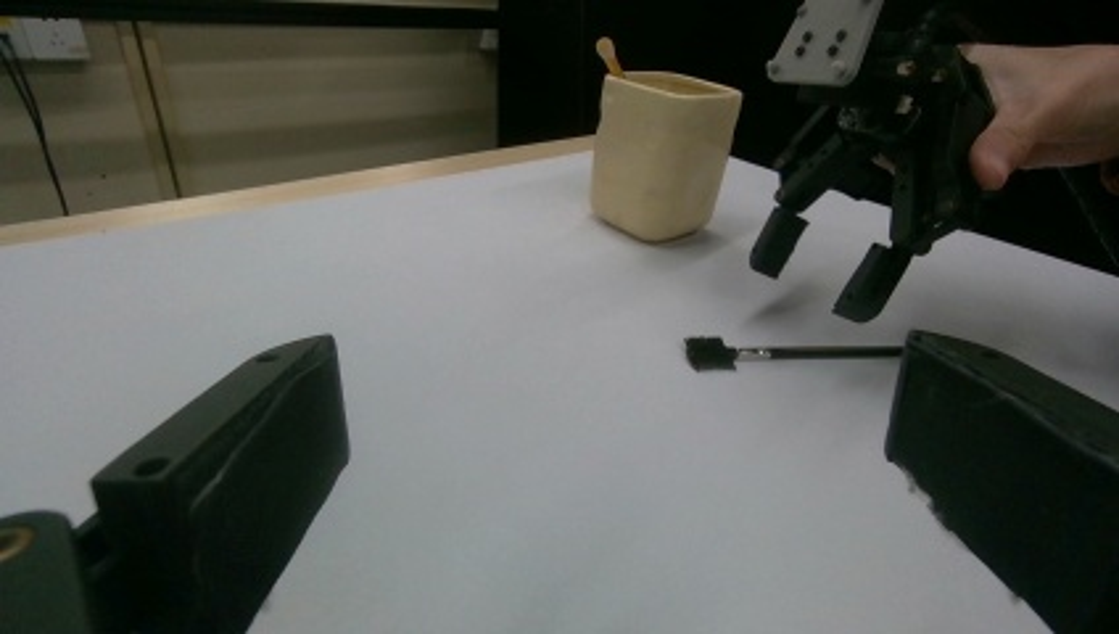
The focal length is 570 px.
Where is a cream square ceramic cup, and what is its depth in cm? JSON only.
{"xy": [669, 112], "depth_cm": 38.3}
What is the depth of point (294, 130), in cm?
147.4
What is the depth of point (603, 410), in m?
0.27
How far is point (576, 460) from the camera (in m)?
0.24
